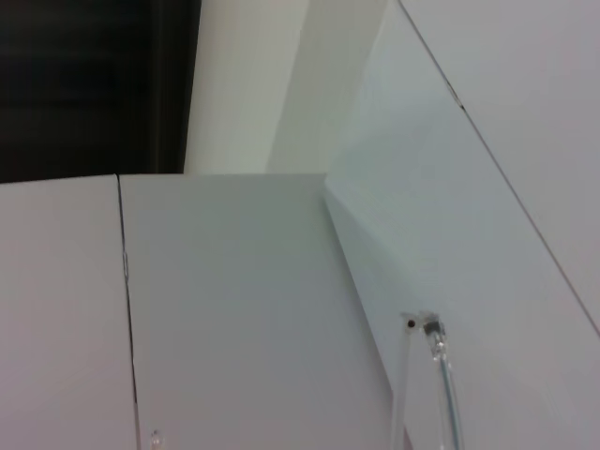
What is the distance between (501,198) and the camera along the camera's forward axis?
55.7cm

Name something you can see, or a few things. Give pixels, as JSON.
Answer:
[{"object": "clear glasses", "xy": [441, 395]}]

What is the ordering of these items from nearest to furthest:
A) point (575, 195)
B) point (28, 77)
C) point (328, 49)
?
1. point (575, 195)
2. point (328, 49)
3. point (28, 77)

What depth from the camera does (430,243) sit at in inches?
26.67

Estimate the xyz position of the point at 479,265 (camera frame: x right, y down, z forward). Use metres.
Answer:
(0.180, 0.041, 0.592)

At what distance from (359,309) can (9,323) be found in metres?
0.470

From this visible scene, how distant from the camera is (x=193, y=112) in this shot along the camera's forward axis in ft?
8.100

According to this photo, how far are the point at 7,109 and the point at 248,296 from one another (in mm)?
2347

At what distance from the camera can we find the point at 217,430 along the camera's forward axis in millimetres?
697

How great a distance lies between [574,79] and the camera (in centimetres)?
46.9

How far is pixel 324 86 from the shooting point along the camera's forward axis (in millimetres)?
1192

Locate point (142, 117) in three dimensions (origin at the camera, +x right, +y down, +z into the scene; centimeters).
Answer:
(-82.8, -54.9, 287.5)

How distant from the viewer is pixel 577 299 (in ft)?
1.548

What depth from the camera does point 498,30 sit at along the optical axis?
554 mm

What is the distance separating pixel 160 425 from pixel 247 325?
0.566 feet

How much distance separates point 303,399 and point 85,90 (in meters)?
2.381

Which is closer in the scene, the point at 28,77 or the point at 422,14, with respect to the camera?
the point at 422,14

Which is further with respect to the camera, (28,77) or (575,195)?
(28,77)
